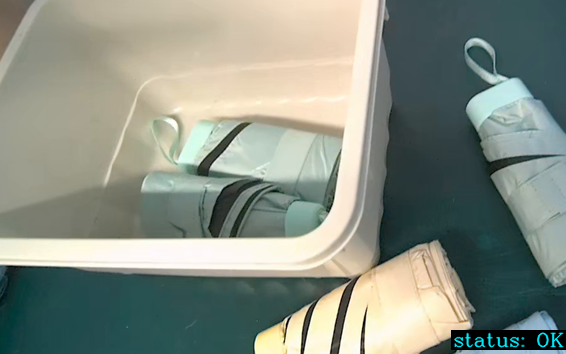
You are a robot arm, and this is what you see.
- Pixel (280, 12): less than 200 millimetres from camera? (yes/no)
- No.
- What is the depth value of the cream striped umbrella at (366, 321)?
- 299 millimetres.
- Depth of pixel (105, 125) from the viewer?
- 462 millimetres.
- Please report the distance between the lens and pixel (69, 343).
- 443 millimetres.
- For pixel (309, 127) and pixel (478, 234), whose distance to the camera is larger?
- Pixel (309, 127).
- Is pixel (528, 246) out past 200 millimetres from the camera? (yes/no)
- Yes.
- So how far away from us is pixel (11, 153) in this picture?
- 395 millimetres.
